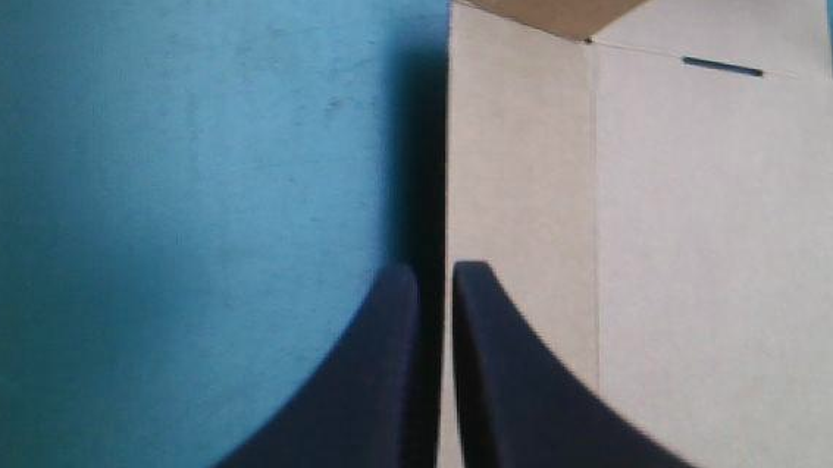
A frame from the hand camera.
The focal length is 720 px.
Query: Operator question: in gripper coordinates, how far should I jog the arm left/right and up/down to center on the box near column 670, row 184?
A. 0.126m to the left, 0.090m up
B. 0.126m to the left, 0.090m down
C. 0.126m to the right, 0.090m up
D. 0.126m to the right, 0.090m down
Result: D
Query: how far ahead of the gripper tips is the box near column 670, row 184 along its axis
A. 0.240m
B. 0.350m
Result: A
